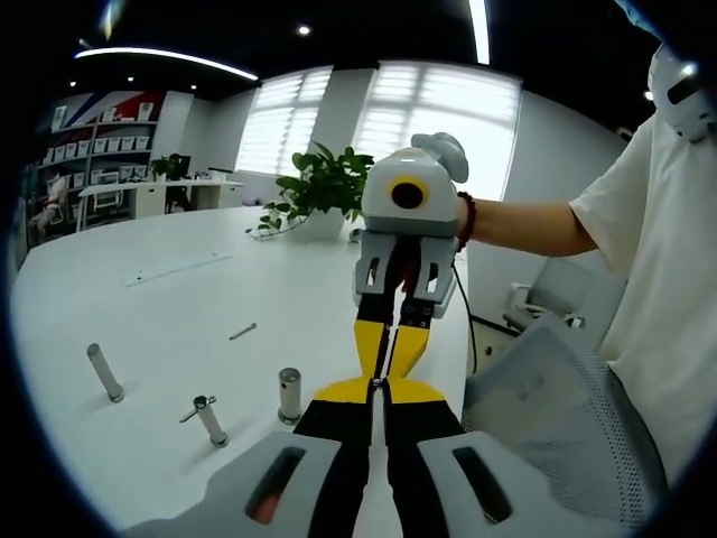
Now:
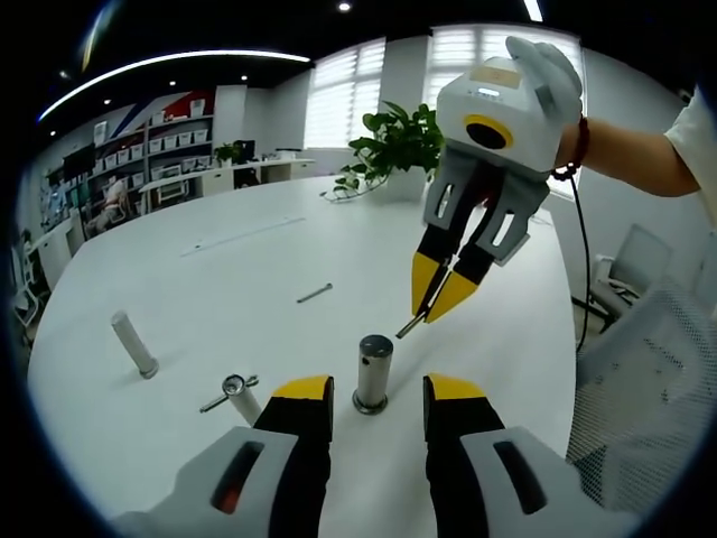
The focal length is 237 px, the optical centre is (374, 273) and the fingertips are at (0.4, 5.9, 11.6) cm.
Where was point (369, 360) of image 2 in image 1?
[286, 385]
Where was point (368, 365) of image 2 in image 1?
[286, 389]
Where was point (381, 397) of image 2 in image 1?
[297, 412]
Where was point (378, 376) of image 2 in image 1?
[293, 396]
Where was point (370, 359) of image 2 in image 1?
[287, 384]
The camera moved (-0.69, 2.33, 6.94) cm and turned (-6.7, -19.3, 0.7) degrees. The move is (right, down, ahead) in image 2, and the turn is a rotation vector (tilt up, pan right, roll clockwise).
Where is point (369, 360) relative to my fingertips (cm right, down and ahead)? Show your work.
In image 1: (286, 385)
Lens distortion: too large to triangulate
Estimated depth ~ 12.4 cm
Right of the camera ~ -0.3 cm
Down from the camera ~ 4.8 cm
Offset = (right, down, depth) - fingertips = (-0.3, 4.8, 12.4) - (0.4, 5.9, 11.6) = (-0.7, -1.1, 0.8) cm
Between the fingers? maybe
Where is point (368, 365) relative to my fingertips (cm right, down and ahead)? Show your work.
In image 1: (286, 389)
Lens distortion: too large to triangulate
Estimated depth ~ 12.7 cm
Right of the camera ~ -0.4 cm
Down from the camera ~ 5.2 cm
Offset = (right, down, depth) - fingertips = (-0.4, 5.2, 12.7) - (0.4, 5.9, 11.6) = (-0.8, -0.7, 1.1) cm
Between the fingers? maybe
